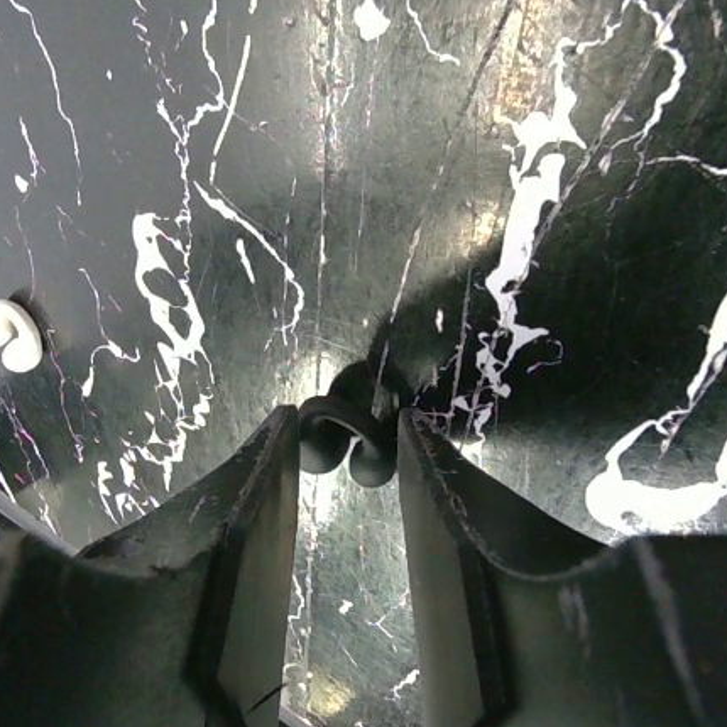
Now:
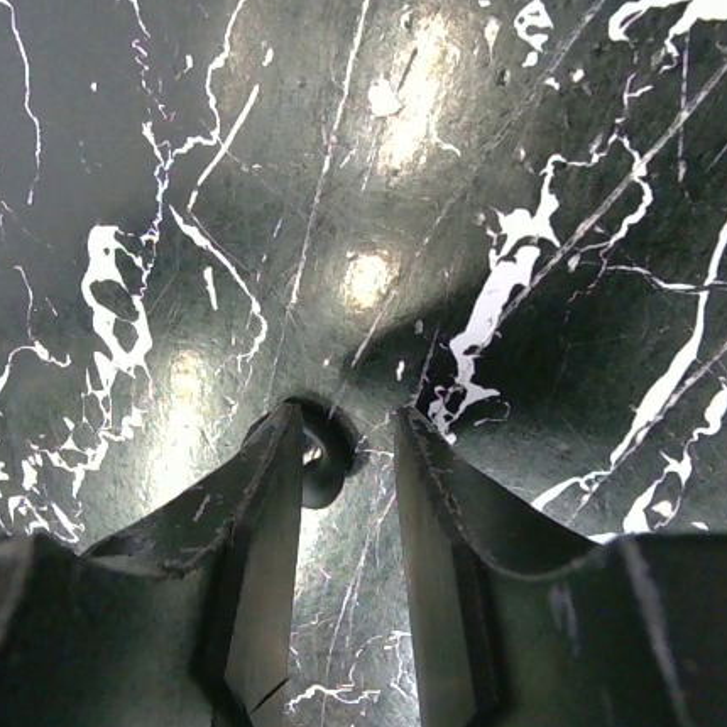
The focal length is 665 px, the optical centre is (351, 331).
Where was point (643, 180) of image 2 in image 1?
[670, 45]
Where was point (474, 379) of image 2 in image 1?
[518, 319]
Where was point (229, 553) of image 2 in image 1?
on the gripper
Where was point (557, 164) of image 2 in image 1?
[566, 50]
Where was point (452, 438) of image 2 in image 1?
[506, 390]
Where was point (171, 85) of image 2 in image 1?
[173, 56]
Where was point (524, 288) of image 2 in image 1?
[555, 204]
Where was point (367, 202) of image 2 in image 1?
[374, 138]
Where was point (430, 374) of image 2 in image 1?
[471, 320]
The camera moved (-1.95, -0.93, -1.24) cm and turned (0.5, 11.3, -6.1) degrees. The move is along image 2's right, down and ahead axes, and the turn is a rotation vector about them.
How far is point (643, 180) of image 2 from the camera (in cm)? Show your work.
In image 1: (670, 45)
Lens distortion: small
With the camera's turn undone = (670, 45) rotated by (-0.5, -11.3, 6.1) degrees = (546, 99)
Shift in x = 546 - 643 = -97 px
Pixels from centre = 546 - 351 = 195 px
Depth = (focal length · move right - pixels from centre · move ahead) / shift = (665 · (-1.95) - 195 · (-1.24)) / (-97) = (-1296.75 - (-241.8)) / (-97) = -1054.95 / (-97) = 10.9 cm
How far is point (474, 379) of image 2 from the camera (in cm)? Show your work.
In image 1: (518, 319)
Lens distortion: small
With the camera's turn undone = (518, 319) rotated by (-0.5, -11.3, 6.1) degrees = (384, 336)
Shift in x = 384 - 474 = -90 px
Pixels from centre = 384 - 351 = 33 px
Depth = (focal length · move right - pixels from centre · move ahead) / shift = (665 · (-1.95) - 33 · (-1.24)) / (-90) = (-1296.75 - (-40.92)) / (-90) = -1255.83 / (-90) = 14.0 cm
